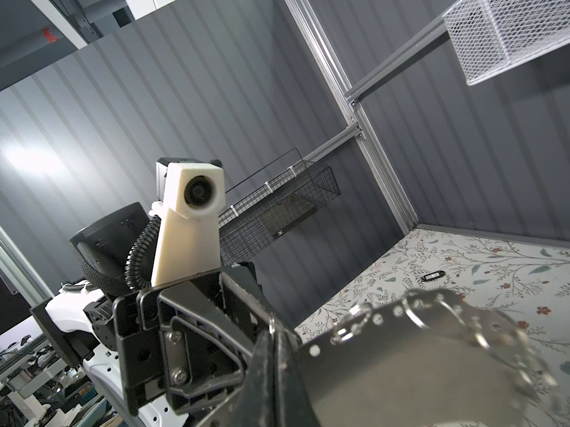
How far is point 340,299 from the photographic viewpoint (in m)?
0.72

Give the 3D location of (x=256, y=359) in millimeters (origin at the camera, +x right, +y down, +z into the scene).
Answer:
(-9, 44, 78)

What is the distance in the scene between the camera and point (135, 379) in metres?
0.14

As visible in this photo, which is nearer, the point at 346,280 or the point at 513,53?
the point at 513,53

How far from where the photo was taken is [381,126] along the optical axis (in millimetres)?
767

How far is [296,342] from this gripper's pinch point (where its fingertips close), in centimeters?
1.8

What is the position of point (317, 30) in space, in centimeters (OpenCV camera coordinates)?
(10.0, -53.7, 74.0)

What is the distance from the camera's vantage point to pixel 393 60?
0.58 m

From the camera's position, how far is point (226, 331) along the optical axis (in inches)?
4.50

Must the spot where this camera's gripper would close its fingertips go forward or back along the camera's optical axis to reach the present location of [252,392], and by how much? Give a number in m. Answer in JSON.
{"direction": "back", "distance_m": 0.029}

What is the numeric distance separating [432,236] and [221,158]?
0.67m

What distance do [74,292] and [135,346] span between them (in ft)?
1.16

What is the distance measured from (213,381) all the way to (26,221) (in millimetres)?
786

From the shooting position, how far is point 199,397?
13.0 cm

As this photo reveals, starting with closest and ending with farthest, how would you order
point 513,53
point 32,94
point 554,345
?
point 513,53 → point 554,345 → point 32,94

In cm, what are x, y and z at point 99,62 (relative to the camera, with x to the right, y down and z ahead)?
(-50.2, -38.5, 61.8)

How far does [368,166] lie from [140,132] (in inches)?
28.62

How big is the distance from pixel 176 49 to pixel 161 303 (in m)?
0.76

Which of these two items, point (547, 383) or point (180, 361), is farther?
point (547, 383)

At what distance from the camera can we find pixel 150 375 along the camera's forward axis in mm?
145

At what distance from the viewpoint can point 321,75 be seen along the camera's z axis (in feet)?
2.58

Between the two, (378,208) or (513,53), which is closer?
(513,53)

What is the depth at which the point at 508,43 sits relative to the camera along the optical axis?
31.4 centimetres

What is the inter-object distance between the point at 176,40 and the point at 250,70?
22.0cm

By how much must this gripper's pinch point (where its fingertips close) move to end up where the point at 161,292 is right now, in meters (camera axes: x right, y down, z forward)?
(-0.067, -0.005, 0.043)

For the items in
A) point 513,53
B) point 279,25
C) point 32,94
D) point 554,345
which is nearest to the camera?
point 513,53

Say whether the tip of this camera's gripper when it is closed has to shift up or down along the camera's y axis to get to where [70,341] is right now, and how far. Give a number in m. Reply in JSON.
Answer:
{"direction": "down", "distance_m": 0.151}
